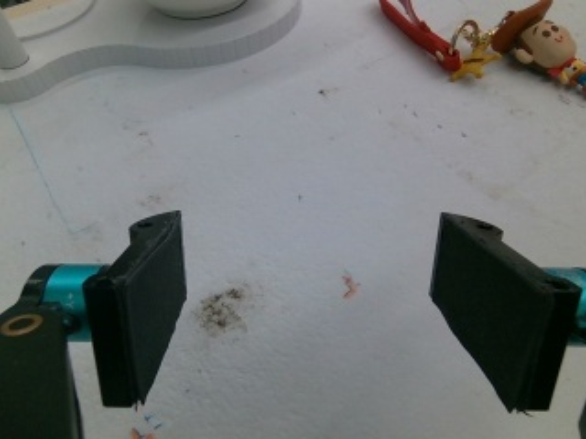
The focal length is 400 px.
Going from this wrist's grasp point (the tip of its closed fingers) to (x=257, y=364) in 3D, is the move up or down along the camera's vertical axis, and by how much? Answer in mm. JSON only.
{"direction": "down", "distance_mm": 49}

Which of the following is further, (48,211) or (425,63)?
(425,63)

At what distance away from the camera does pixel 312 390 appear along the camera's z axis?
0.147 metres

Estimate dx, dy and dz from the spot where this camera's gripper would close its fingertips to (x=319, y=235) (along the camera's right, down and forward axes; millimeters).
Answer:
(9, 0, 75)

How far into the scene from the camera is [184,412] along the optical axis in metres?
0.142

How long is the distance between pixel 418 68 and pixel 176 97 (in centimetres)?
16.2

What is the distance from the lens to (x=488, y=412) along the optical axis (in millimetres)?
144

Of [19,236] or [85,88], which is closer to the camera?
[19,236]

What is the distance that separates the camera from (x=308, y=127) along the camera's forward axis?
0.236 meters

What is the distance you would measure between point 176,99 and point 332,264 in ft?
0.500

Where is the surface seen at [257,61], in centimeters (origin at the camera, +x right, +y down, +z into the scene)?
(-2.5, -11.1, 27.8)

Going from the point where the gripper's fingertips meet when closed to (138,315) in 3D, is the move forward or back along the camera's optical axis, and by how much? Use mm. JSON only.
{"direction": "back", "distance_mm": 41}

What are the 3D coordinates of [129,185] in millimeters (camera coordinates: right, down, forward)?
(-88, -18, 208)

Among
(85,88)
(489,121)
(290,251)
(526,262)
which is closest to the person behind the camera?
(526,262)

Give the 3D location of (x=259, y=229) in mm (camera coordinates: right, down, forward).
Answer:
(-17, 5, 191)

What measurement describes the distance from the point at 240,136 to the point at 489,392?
0.566ft

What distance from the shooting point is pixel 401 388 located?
5.84 inches

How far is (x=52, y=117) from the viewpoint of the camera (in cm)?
24.2

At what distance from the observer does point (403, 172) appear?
0.214m

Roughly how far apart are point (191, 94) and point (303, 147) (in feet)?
0.289

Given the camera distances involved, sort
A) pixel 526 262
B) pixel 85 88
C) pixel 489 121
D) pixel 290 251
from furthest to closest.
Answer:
1. pixel 85 88
2. pixel 489 121
3. pixel 290 251
4. pixel 526 262

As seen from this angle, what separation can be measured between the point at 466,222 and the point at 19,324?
0.095 metres

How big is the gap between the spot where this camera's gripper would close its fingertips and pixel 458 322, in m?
0.044

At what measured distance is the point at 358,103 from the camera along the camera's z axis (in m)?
0.249

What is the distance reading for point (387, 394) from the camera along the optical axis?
147 mm

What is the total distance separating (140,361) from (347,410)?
3.76 inches
